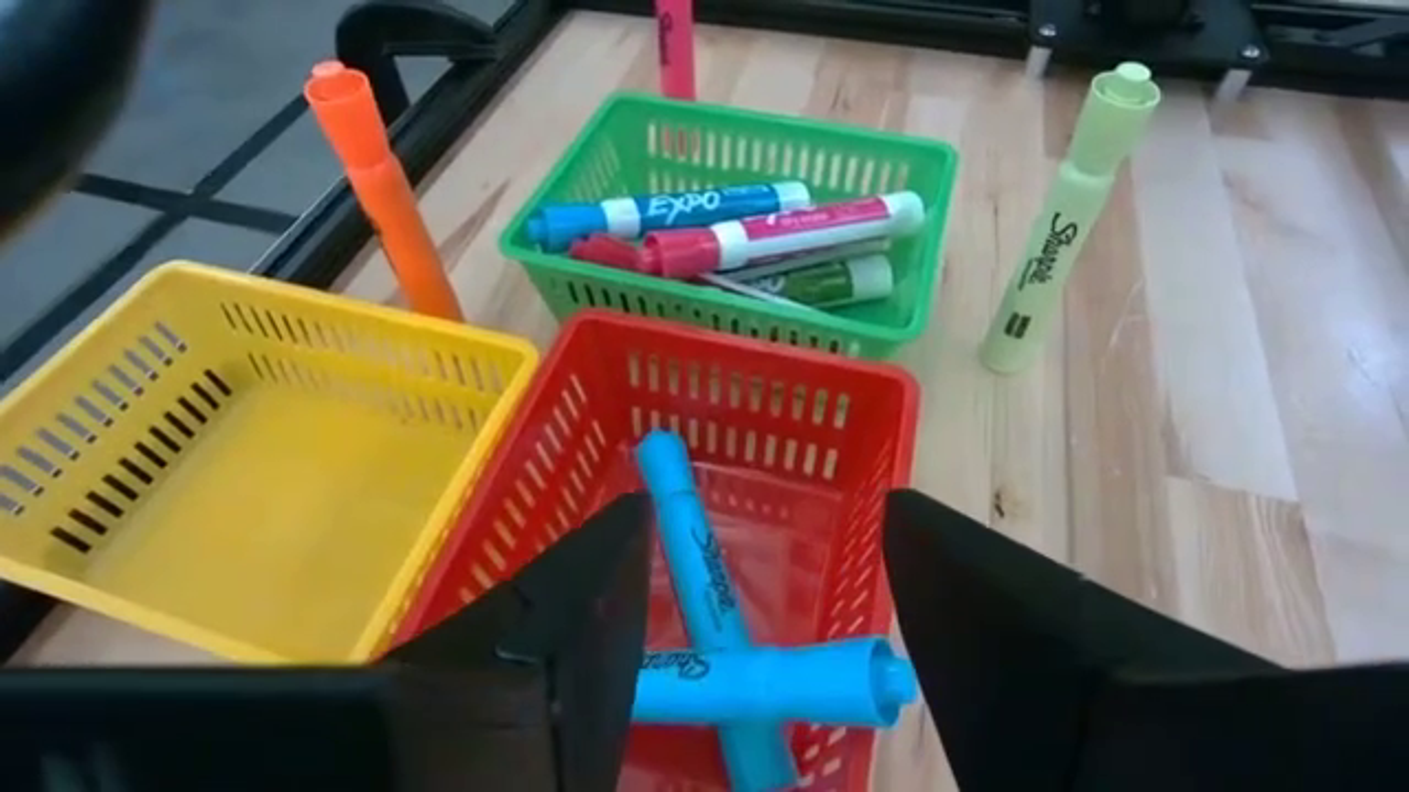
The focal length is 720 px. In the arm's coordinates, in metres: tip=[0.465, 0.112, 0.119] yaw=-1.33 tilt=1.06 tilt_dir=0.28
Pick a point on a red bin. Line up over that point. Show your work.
Red bin: at (727, 441)
Spot straight below the gripper: (777, 671)
Gap right in the image ≈ -0.012 m
Gap up in the image ≈ 0.099 m
Image right, in the arm's axes = (cos(yaw), sin(yaw)) = (cos(-1.33), sin(-1.33)) = (0.238, -0.971)
Image up, in the arm's axes = (-sin(yaw), cos(yaw)) = (0.971, 0.238)
Move = gap right * image right + gap up * image up = -0.012 * (0.238, -0.971) + 0.099 * (0.971, 0.238) = (0.093, 0.035) m
Goal = tip + move = (0.465, 0.112) + (0.093, 0.035) = (0.558, 0.147) m
Distance to move = sqrt(0.093^2 + 0.035^2) = 0.099 m
Lined up already (within 0.02 m)? 0.099 >= 0.02, so no
